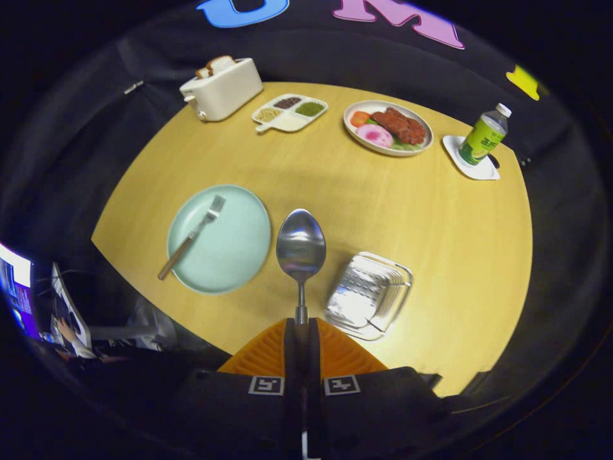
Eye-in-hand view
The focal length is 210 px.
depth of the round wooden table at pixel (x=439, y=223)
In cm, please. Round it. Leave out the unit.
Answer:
31
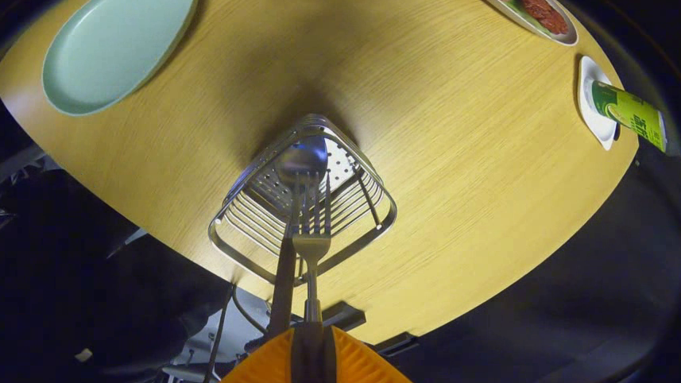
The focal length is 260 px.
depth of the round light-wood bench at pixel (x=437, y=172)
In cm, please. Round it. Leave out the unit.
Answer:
24
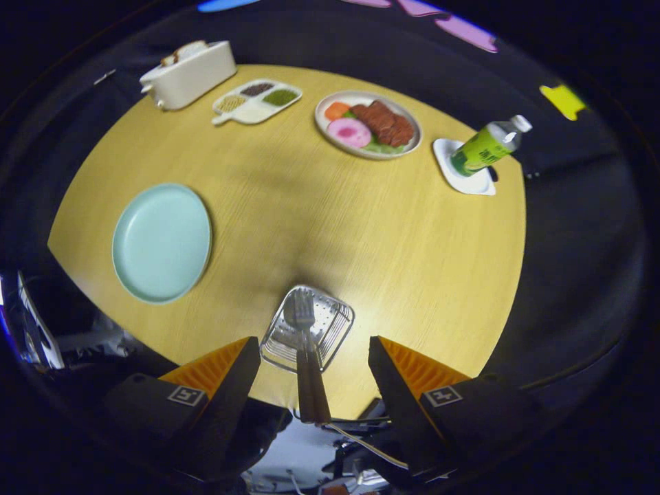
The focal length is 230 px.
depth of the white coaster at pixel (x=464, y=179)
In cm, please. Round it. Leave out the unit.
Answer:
35
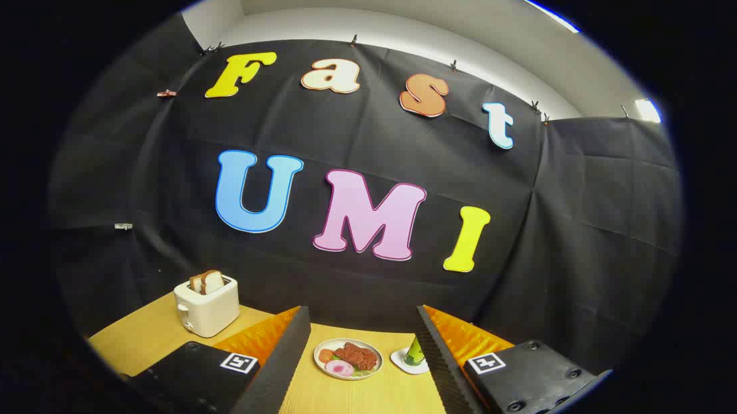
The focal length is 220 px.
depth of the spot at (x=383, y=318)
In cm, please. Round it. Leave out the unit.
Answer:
73
